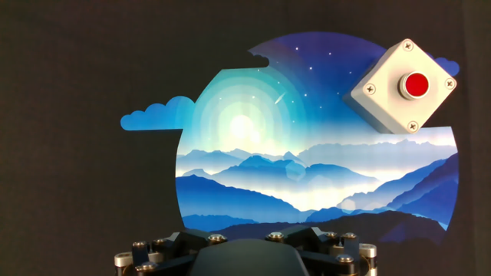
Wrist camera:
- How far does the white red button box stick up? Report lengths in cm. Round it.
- It's 10 cm tall.
